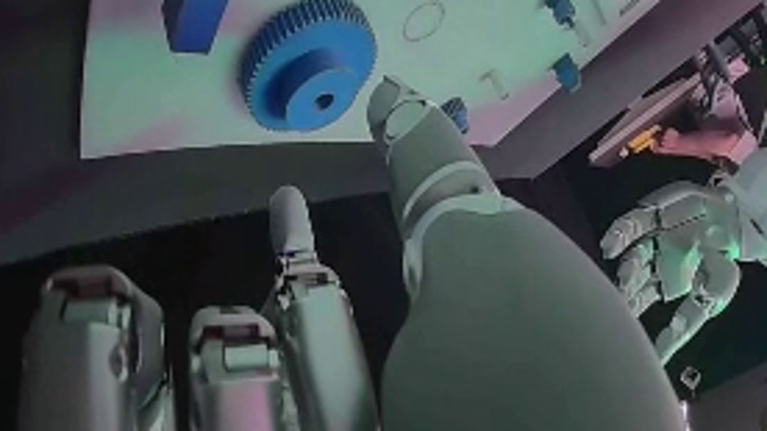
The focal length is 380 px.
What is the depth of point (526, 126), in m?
0.43
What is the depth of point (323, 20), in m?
0.13
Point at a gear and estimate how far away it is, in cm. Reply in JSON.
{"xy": [309, 65], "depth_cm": 13.5}
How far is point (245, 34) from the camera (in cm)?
12.6
